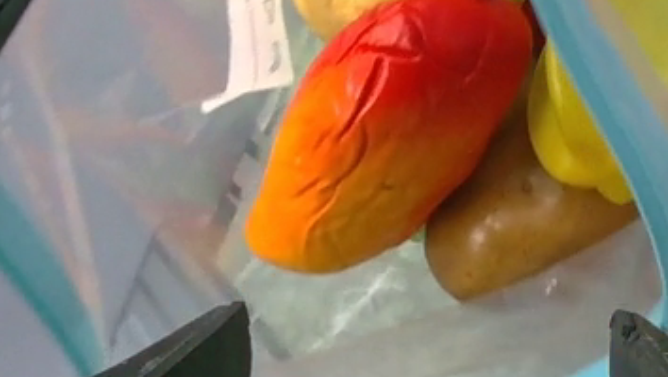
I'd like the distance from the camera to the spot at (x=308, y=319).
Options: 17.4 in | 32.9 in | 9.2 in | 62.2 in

17.4 in

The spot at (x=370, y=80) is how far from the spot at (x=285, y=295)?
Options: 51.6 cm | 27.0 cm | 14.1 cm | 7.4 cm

27.0 cm

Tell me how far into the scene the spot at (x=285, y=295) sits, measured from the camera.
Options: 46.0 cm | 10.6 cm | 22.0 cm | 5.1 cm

46.0 cm

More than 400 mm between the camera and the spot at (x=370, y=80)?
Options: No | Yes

No

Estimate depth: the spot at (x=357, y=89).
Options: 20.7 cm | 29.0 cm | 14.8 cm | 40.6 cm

20.7 cm

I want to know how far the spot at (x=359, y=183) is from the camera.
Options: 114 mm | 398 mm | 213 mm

213 mm

